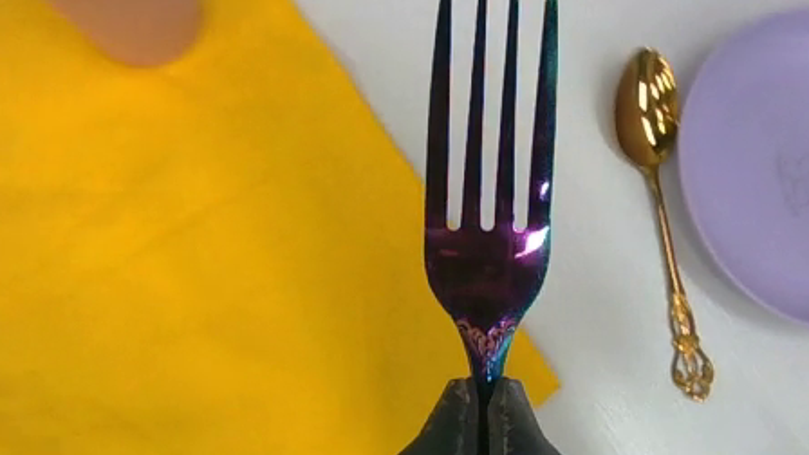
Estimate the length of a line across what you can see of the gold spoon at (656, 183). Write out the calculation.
True size ≈ 19.8 cm
Edge pixels: (639, 51), (683, 390)
Size in pixels = √((683 − 639)² + (390 − 51)²) = 342 px
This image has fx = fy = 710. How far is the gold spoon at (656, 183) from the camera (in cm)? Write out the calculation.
Distance from the camera = focal length × true size ÷ size in pixels = 710 × 19.8 ÷ 342 = 41.1 cm
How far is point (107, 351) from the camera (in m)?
0.361
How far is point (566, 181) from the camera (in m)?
0.417
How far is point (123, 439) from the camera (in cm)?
35.8
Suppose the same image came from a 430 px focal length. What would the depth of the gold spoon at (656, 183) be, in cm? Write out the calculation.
Distance from the camera = focal length × true size ÷ size in pixels = 430 × 19.8 ÷ 342 = 24.9 cm
